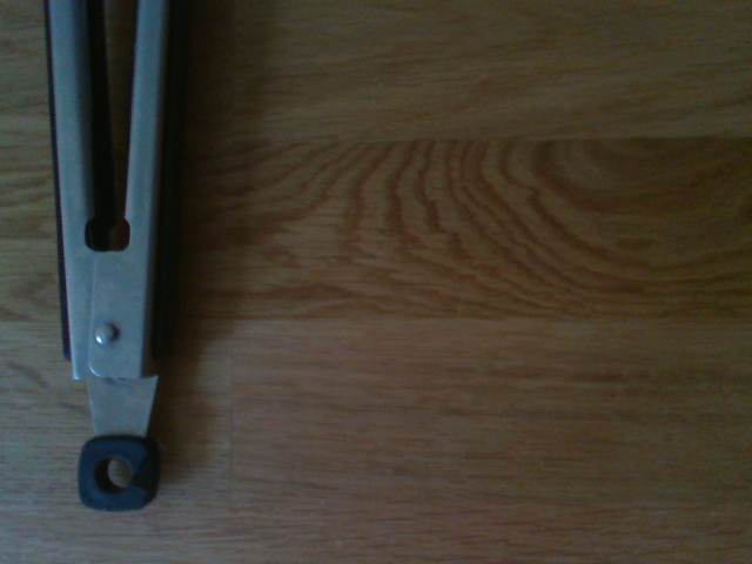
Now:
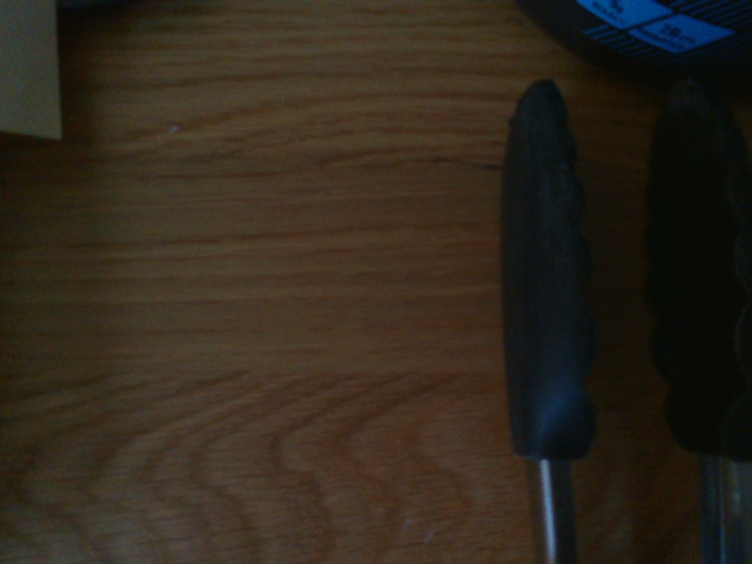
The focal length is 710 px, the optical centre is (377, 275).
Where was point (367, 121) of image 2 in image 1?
out of view
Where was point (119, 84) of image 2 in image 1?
out of view
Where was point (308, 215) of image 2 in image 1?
out of view
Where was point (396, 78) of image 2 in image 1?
out of view
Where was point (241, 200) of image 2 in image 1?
out of view
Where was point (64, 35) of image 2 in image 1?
out of view
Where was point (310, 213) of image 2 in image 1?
out of view
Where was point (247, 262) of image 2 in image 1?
out of view
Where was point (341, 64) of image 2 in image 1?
out of view
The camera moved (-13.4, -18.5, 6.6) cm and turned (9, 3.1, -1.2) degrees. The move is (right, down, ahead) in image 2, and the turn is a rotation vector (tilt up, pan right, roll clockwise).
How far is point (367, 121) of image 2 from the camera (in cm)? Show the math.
Match in image 1: out of view, so can't triangulate
Estimated depth ≈ 17.0 cm
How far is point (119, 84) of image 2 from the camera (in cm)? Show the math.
Match in image 1: out of view, so can't triangulate
Estimated depth ≈ 16.8 cm
